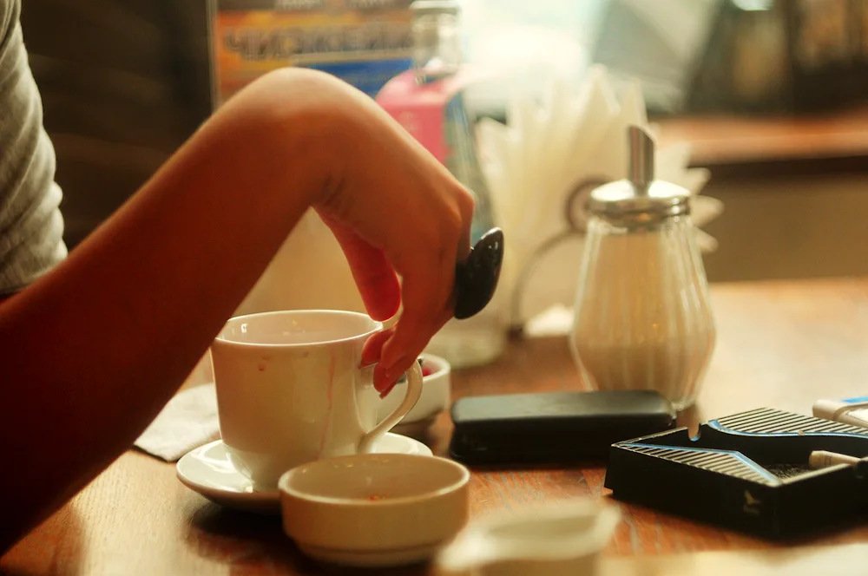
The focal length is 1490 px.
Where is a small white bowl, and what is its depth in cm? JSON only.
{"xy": [374, 507], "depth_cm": 66.1}
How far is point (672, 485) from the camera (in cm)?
73.6
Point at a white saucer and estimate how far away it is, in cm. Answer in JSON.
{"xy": [240, 489], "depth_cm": 76.5}
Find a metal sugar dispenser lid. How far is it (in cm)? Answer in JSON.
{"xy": [639, 190], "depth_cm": 94.2}
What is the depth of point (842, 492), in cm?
71.9
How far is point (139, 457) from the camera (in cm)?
86.9
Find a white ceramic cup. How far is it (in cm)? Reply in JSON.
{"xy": [298, 389], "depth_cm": 74.9}
